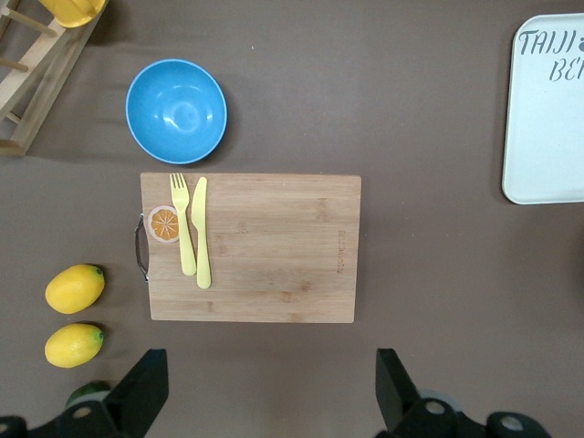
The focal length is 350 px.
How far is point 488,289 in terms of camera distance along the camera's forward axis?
57.5 centimetres

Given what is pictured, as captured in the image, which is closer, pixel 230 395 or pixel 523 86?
pixel 523 86

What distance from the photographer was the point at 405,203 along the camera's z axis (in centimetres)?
54.6

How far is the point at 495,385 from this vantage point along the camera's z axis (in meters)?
0.609

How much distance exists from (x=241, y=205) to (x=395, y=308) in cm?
30.1

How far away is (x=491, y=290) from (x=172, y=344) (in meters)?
0.535

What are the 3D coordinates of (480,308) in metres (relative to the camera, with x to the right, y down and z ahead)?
(0.307, 0.142, 0.581)

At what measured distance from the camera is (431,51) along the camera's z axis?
0.502 m

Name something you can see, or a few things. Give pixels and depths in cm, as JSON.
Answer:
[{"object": "cutting board", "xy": [250, 246], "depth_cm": 54.5}]

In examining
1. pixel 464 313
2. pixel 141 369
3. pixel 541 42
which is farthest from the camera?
pixel 464 313

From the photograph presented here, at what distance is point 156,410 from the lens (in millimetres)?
137

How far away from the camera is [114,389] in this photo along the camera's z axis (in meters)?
0.117

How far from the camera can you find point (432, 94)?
513mm

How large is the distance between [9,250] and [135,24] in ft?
1.309

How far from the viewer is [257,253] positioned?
54.7 centimetres

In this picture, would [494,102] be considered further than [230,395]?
No

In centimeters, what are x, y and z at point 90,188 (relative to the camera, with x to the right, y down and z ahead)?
(-31.1, -5.3, 53.6)

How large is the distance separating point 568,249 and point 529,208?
0.097 m
